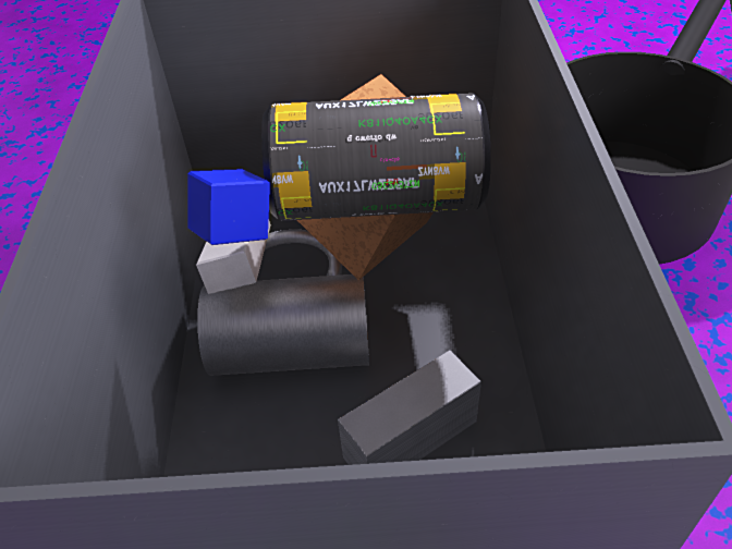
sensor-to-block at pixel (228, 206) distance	0.366 metres.
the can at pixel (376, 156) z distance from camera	0.374 metres.
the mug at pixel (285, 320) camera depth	0.470 metres.
